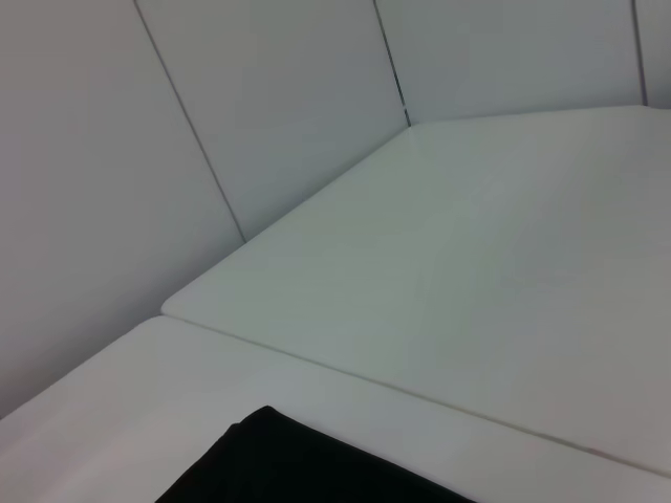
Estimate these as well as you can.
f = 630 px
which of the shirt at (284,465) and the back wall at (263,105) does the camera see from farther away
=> back wall
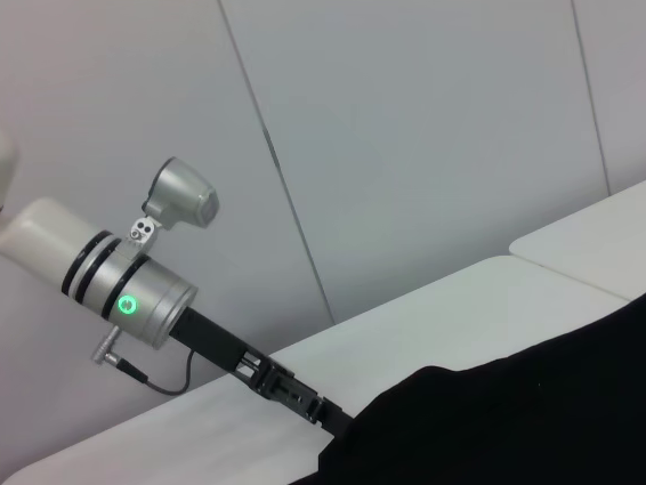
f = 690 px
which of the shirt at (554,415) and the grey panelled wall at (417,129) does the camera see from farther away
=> grey panelled wall
